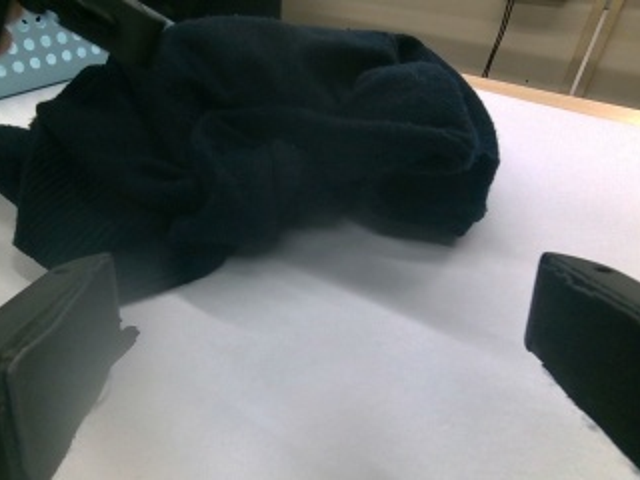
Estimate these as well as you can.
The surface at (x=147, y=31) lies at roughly 17.4 centimeters from the camera.
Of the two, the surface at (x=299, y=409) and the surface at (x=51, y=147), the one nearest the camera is the surface at (x=299, y=409).
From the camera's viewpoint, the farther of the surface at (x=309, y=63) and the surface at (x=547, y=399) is the surface at (x=309, y=63).
